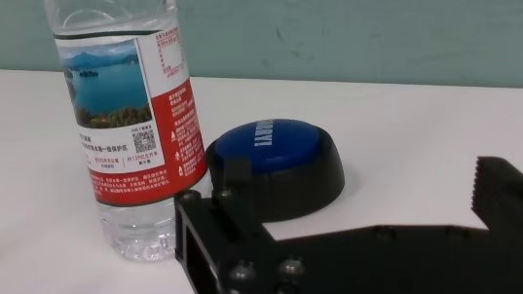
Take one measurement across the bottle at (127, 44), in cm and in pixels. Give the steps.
Real size ≈ 5.9 cm
Endpoints: (60, 59), (179, 33)
Size in pixels = √((179 - 60)² + (59 - 33)²) = 122 px
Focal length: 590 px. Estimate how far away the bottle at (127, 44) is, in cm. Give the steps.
Depth = focal length · real size / size in pixels = 590 · 5.9 / 122 = 28.5 cm
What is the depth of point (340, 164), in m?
0.361
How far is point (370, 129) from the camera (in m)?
0.439
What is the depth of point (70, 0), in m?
0.275
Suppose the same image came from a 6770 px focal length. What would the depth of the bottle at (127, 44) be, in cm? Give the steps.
Depth = focal length · real size / size in pixels = 6770 · 5.9 / 122 = 327.4 cm
